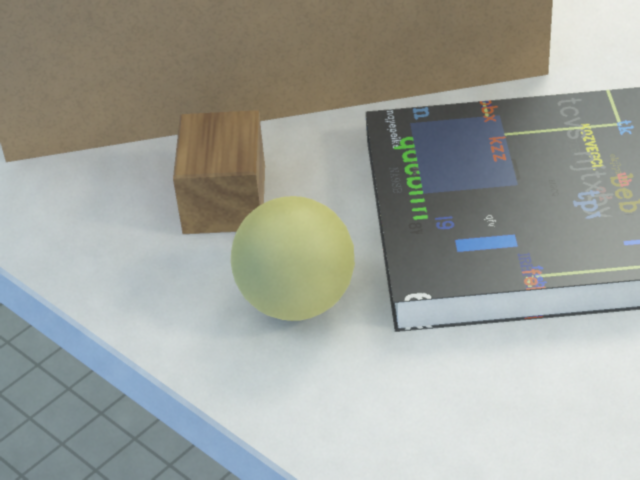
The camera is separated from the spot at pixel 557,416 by 0.60 metres.
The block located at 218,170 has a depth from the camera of 0.68 metres.
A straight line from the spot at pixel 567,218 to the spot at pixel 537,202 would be 0.02 metres long.
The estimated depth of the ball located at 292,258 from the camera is 0.61 metres.
